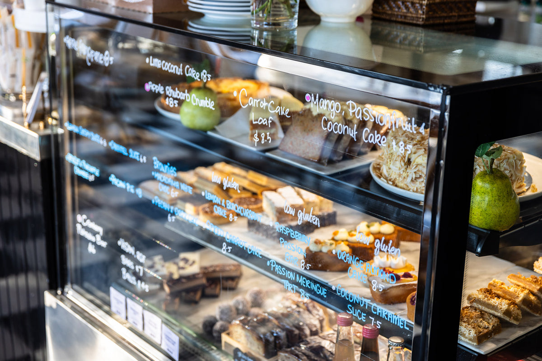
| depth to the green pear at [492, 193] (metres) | 1.20 |
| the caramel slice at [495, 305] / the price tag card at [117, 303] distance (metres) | 0.82 |
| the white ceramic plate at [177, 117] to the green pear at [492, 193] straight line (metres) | 0.64 |
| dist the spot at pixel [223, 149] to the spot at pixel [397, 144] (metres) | 0.43 |
